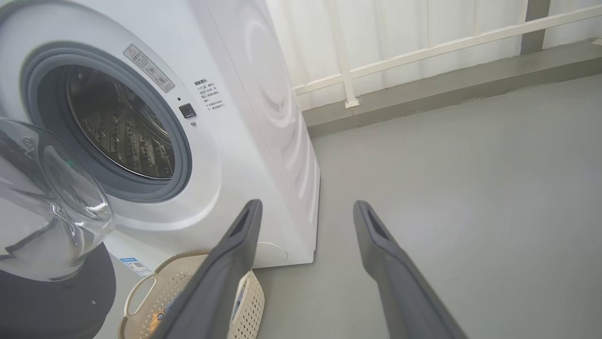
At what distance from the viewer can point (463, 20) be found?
983mm

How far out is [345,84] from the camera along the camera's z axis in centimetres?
118.9

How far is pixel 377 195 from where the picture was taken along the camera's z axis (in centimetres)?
76.1

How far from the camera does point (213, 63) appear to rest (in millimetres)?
327

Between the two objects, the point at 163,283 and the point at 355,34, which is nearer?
the point at 163,283

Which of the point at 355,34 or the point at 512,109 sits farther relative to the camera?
the point at 355,34

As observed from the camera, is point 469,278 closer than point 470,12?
Yes

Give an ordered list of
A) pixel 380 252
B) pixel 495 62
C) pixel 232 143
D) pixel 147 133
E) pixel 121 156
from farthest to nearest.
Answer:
1. pixel 495 62
2. pixel 147 133
3. pixel 121 156
4. pixel 232 143
5. pixel 380 252

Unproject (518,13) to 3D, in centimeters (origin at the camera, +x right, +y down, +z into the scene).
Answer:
(94.3, -74.5, 92.6)

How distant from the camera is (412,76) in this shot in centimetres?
125.1

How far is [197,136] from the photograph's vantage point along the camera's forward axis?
1.394 feet

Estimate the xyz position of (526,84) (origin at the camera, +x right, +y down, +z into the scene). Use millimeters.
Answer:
(985, -446, 958)

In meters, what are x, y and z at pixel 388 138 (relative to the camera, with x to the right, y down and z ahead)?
(0.390, -0.214, 1.011)

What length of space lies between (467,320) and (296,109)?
0.67m

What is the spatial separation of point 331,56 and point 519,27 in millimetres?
824

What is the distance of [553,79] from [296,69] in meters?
1.16

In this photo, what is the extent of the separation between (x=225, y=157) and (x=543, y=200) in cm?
75.9

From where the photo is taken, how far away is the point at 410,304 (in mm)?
62

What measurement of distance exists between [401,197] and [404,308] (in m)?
0.72

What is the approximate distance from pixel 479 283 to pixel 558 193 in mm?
347

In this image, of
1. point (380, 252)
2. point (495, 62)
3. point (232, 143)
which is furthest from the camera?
point (495, 62)

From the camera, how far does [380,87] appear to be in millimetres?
1299

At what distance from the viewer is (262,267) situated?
25.30 inches
